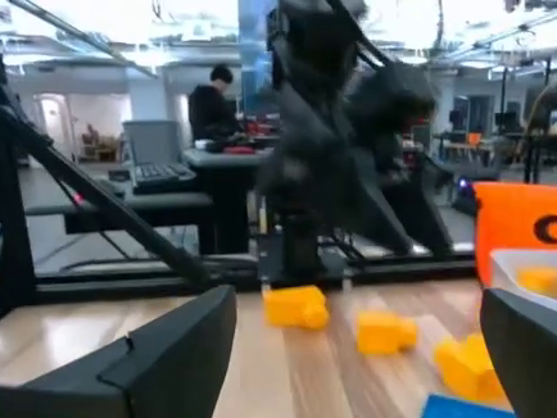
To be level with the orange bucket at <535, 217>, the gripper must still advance 33.5 cm.
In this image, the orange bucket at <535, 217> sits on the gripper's right.
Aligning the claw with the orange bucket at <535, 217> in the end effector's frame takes 22.0 cm right and 8.7 cm down.
